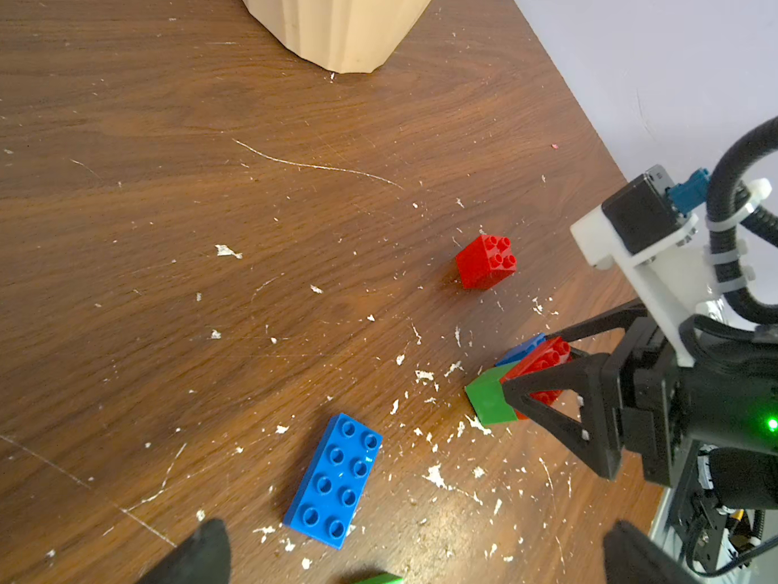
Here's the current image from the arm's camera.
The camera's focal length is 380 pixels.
Prompt: How far must the jaws travel forward to reach the level of the long blue brick at (319, 515)? Measure in millimetres. Digits only.
Response: 74

Prompt: side-to-side offset of the long blue brick at (319, 515) from fingertips
Measure in millimetres. Digits only. Positive means left.
Response: +50

